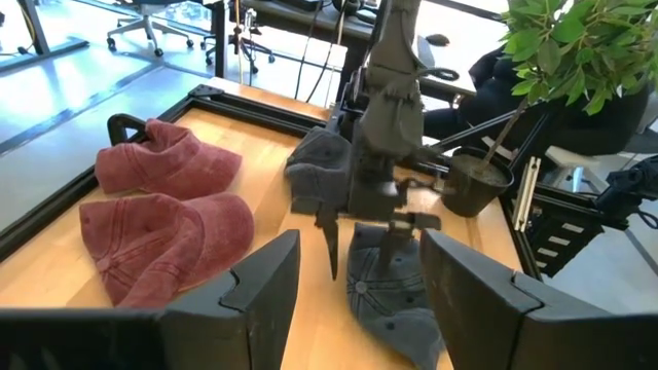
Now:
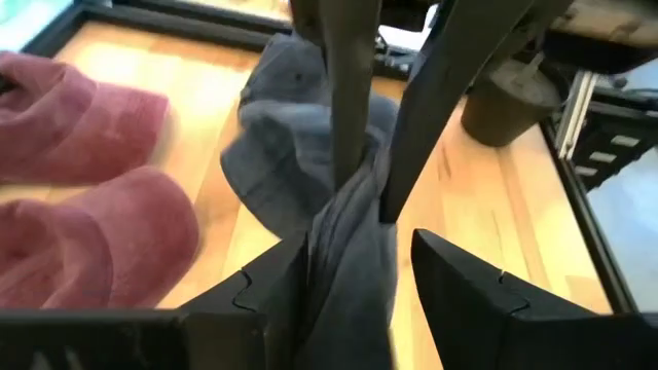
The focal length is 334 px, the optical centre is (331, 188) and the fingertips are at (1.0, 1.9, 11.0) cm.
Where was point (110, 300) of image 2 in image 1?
[199, 260]
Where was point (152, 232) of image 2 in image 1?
[228, 226]
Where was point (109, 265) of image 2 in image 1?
[203, 238]
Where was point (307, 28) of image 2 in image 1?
[337, 123]
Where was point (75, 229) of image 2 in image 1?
[189, 213]
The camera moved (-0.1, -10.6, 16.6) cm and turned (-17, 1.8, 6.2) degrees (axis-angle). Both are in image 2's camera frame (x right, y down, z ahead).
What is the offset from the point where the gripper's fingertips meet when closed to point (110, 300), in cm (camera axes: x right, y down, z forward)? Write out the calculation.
Same point in image 1: (199, 260)
Lens distortion: small
Without the rotation = (199, 260) rotated by (17, -1.8, -6.2) degrees = (193, 174)
Disparity in y = 174 − 300 = -126 px
Pixels from centre = 174 − 188 = -14 px
Depth = (focal length × move down − pixels from centre × move ahead) / disparity = (334 × (-10.6) − (-14) × 16.6) / (-126) = (-3540.4 − (-232.4)) / (-126) = -3308 / (-126) = 26.3 cm
Right of the camera ≈ -17.7 cm
Down from the camera ≈ 9.0 cm
Offset = (right, down, depth) − fingertips = (-17.7, 9.0, 26.3) − (1.0, 1.9, 11.0) = (-18.7, 7.1, 15.3) cm
If I closed now, would that point be between the fingertips? no
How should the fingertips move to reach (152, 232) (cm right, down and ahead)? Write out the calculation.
Same point in image 1: (228, 226)
Lens distortion: small
Without the rotation = (228, 226) rotated by (17, -1.8, -6.2) degrees = (215, 138)
Disparity in y = 138 − 232 = -94 px
Pixels from centre = 138 − 188 = -50 px
Depth = (focal length × move down − pixels from centre × move ahead) / disparity = (334 × (-10.6) − (-50) × 16.6) / (-94) = (-3540.4 − (-830)) / (-94) = -2710.4 / (-94) = 28.8 cm
Right of the camera ≈ -15.6 cm
Down from the camera ≈ 3.9 cm
Offset = (right, down, depth) − fingertips = (-15.6, 3.9, 28.8) − (1.0, 1.9, 11.0) = (-16.6, 2.0, 17.8) cm
If I closed now, would that point be between the fingertips? no
